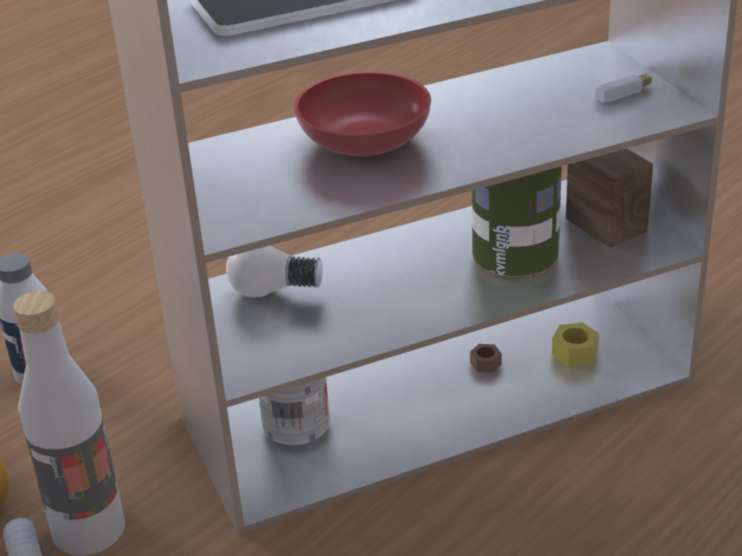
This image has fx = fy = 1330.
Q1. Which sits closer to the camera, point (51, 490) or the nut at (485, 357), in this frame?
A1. Point (51, 490).

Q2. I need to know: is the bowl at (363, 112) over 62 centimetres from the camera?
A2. Yes.

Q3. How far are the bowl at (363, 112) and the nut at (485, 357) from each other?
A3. 27.8 centimetres.

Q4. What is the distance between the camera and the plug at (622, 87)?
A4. 108.3 centimetres.

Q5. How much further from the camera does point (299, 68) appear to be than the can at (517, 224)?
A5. 70.7 centimetres.

